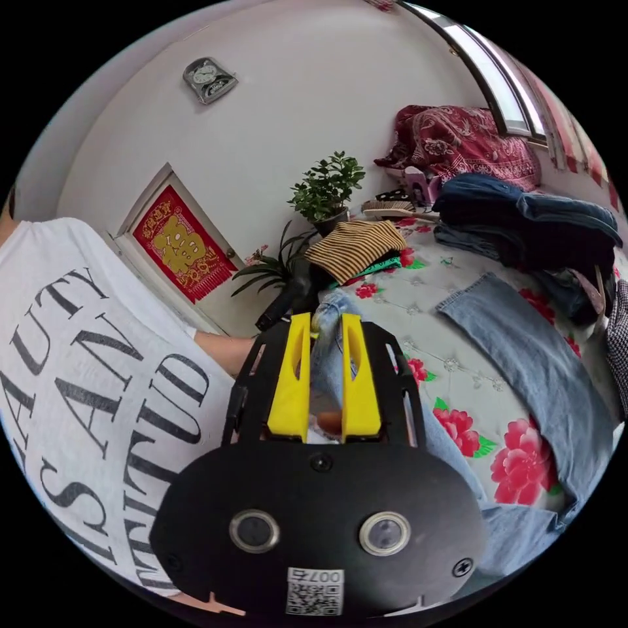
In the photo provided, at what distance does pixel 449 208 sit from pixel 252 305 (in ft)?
5.398

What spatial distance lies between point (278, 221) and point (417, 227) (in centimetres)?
91.2

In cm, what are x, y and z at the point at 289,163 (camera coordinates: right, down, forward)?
(-17.7, -104.5, 95.5)

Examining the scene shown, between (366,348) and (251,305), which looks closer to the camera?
(366,348)

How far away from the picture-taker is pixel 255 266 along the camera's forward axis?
4.190 ft

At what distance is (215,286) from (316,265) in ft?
4.094

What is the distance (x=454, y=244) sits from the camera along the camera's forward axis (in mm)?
547

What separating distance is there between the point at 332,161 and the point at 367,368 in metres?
0.988

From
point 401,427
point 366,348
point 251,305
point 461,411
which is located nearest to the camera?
point 401,427

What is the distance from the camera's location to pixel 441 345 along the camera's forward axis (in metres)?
0.371

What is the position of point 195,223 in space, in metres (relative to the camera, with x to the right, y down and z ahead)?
(-0.982, -0.795, 1.197)

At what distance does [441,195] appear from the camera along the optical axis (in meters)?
0.488

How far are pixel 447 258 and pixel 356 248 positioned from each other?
0.333 m

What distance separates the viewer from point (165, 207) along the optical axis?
105.2 cm

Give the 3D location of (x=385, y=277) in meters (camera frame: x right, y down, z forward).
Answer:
(0.249, -0.157, 0.622)

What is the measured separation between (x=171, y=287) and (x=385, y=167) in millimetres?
2056

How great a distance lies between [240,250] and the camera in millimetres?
1270

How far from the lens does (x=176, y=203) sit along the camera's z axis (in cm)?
106.1

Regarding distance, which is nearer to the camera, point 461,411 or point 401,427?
point 401,427

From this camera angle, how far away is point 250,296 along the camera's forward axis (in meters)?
1.635

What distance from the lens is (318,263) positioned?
2.284ft

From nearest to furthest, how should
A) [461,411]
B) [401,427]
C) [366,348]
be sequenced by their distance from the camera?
[401,427], [366,348], [461,411]
